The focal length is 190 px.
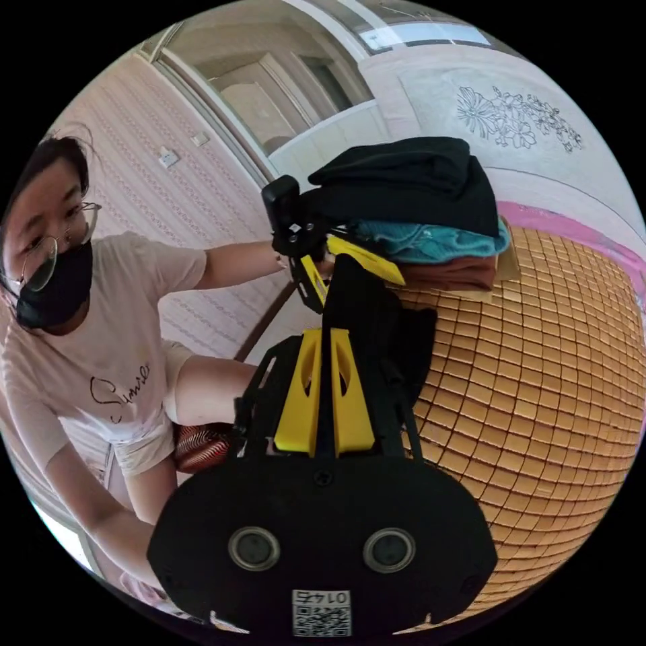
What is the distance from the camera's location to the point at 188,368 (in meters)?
0.439

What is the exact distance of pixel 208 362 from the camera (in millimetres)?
461

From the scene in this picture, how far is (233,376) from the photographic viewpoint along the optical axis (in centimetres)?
44.8

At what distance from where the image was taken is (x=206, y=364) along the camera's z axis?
1.492ft

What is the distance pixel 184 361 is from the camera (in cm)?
45.6
